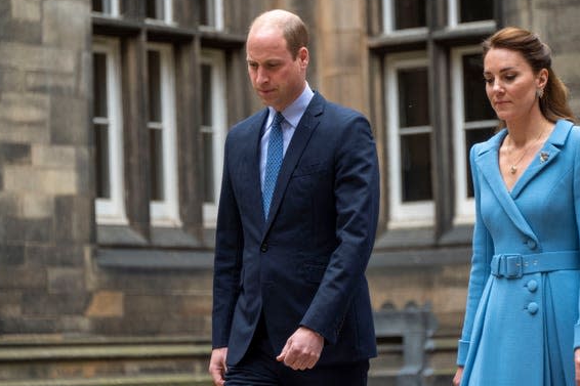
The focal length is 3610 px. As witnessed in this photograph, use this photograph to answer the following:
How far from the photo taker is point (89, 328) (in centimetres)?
2350

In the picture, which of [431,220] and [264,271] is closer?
[264,271]

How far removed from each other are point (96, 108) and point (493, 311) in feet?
48.8

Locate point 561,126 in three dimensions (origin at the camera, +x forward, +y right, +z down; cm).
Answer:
(1005, 75, -19)

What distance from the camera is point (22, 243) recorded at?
22.7 metres

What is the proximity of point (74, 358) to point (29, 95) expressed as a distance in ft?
5.57

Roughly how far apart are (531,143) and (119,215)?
14684mm

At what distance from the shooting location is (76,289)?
23.3m

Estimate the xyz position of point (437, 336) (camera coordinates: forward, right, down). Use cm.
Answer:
(2474, 101, 98)

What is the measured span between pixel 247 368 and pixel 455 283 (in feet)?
49.8

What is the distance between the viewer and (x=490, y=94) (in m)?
10.1

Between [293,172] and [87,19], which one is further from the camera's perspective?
[87,19]

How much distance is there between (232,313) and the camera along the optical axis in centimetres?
1062

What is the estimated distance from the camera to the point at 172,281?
975 inches

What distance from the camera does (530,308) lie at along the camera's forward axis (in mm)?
9864

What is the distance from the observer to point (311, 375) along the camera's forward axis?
33.1 ft

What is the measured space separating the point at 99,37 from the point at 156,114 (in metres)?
1.10

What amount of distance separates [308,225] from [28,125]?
503 inches

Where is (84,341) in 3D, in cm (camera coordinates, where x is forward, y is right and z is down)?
(2316, -132, 95)

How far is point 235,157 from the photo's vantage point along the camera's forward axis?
10.7 metres
